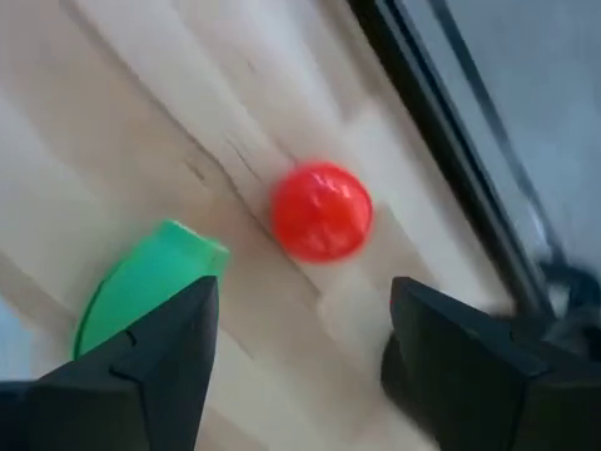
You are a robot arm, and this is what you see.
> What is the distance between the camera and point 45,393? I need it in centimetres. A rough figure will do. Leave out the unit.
3
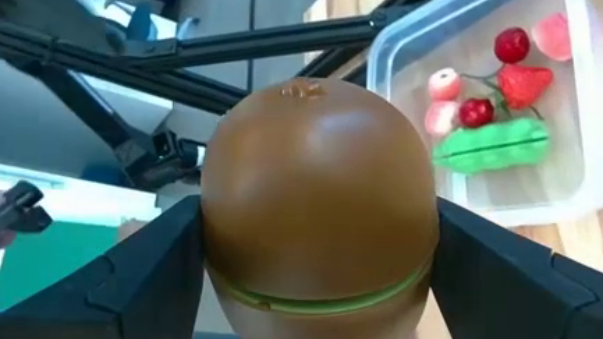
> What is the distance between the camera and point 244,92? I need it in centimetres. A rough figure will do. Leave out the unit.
51
